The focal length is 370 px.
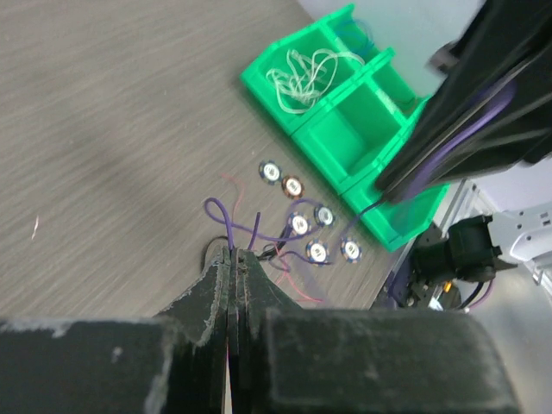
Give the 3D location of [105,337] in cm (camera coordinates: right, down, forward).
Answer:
(-1.5, 1.1, 3.1)

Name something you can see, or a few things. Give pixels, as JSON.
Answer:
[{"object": "purple cable", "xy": [239, 227]}]

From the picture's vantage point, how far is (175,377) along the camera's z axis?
34 mm

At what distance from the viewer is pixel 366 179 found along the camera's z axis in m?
0.581

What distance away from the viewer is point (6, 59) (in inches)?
16.42

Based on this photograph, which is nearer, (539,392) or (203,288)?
(203,288)

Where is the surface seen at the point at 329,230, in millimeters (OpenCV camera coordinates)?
(81, 37, 587)

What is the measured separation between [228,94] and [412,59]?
0.422 meters

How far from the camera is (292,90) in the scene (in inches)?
24.33

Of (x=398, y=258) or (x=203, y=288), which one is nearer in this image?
(x=203, y=288)

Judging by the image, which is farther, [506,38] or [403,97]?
[403,97]

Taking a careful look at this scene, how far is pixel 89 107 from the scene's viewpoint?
0.452 meters

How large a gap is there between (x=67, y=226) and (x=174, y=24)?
0.372 metres

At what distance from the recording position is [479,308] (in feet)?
2.329

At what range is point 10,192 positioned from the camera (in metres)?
0.369

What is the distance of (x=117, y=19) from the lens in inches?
20.64

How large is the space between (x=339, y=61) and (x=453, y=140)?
1.782 ft

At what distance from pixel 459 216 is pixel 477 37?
0.698 metres
